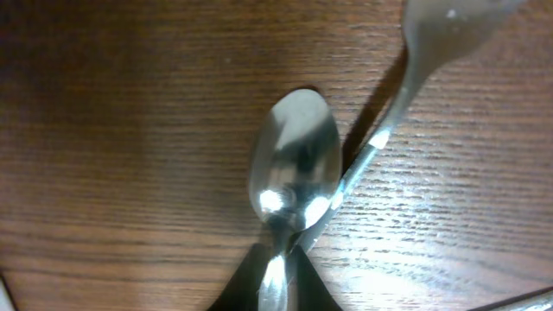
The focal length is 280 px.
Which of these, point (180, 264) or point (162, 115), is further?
point (180, 264)

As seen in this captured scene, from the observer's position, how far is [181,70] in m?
0.081

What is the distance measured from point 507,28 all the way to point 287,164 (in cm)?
6.9

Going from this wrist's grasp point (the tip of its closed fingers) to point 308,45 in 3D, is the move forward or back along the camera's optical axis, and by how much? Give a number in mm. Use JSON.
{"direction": "back", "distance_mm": 18}

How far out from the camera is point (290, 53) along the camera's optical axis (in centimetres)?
7.8

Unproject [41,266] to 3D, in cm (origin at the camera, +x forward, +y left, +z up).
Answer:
(11.7, 9.7, -4.7)

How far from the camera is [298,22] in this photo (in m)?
0.075

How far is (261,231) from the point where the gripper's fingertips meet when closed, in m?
0.012

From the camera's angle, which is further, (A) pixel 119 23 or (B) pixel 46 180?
(B) pixel 46 180

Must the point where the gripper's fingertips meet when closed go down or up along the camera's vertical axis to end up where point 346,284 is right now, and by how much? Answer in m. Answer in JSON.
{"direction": "down", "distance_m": 0.018}

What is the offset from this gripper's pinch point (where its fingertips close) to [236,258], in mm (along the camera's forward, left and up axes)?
(15, 15, -6)

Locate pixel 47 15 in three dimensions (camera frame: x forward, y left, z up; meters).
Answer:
(0.076, 0.062, 0.038)

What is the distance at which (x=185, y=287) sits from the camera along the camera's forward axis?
11.8cm

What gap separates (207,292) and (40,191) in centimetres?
7.5

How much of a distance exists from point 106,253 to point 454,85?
0.137m

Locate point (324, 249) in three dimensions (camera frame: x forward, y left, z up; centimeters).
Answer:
(10.6, -1.9, -3.6)

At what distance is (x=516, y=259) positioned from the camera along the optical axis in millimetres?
104

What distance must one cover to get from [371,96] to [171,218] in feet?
0.265

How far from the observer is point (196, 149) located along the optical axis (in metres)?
0.091

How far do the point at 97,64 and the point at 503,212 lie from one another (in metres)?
0.140

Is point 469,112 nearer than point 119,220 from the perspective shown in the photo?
Yes

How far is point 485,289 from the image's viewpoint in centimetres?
11.1

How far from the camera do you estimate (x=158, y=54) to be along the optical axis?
7.9 cm

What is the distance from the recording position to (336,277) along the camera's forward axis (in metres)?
0.112
